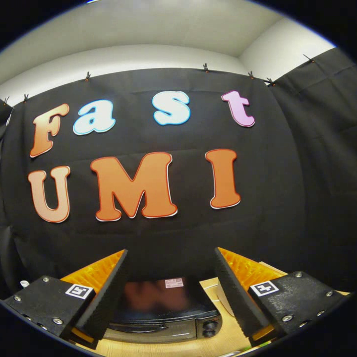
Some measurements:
Operator: Give me the range from the camera to point (x=295, y=230). (in mm) Roughly is fine. Reply in plain English.
Robot: 718 millimetres from the camera.
Operator: At what distance from the camera does point (x=202, y=256) appear? (in mm) Roughly is fine. Reply in plain English.
Robot: 627 millimetres from the camera.
Operator: What is the depth value of point (x=118, y=152)? (in mm) Roughly is fine. Reply in plain English.
Robot: Estimated at 654 millimetres.
Operator: I'd like the distance from the camera to point (x=279, y=82). (in mm) Roughly is fine. Reply in plain English.
Robot: Roughly 874 millimetres.
Operator: I need the actual distance from point (x=85, y=101) to point (x=257, y=238), not the on-screen one. (in mm) Roughly is fine. Reply in plain English.
Robot: Estimated: 1196 millimetres.
Operator: Now find how far point (x=202, y=256) is from point (x=295, y=230). (in mm) Roughly is fine. Reply in plain English.
Robot: That's roughly 588 millimetres.
Operator: What's the camera depth reading for point (x=85, y=101)? (in mm) Roughly is fine. Reply in plain English.
Robot: Approximately 677 millimetres.
Operator: Distance of point (x=257, y=238) from the lens? (in mm) Roughly is fine. Reply in plain English.
Robot: The depth is 676 millimetres.
